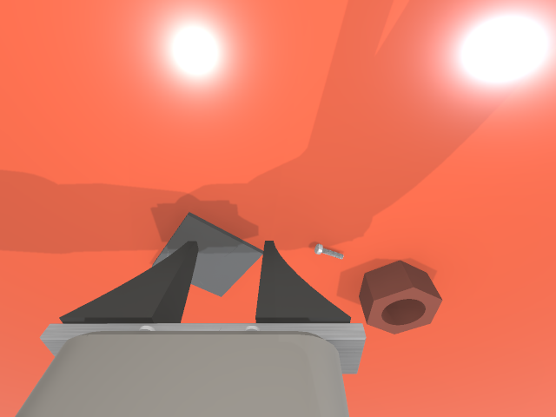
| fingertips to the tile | 2.0 centimetres |
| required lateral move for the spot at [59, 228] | Left |
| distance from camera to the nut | 15.9 centimetres |
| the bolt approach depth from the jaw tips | 0.7 centimetres |
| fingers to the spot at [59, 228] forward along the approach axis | 0.7 centimetres |
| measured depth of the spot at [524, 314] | 20.3 centimetres |
